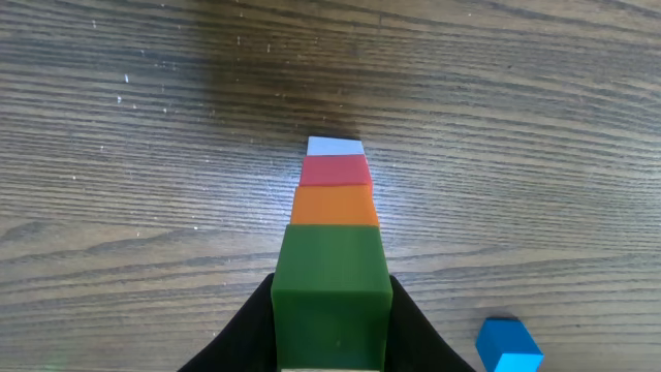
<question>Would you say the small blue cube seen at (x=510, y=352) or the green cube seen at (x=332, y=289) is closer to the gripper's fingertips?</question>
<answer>green cube</answer>
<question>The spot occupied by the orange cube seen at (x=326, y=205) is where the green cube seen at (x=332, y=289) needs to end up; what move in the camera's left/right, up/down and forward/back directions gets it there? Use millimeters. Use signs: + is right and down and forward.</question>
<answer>-1, -18, +29</answer>
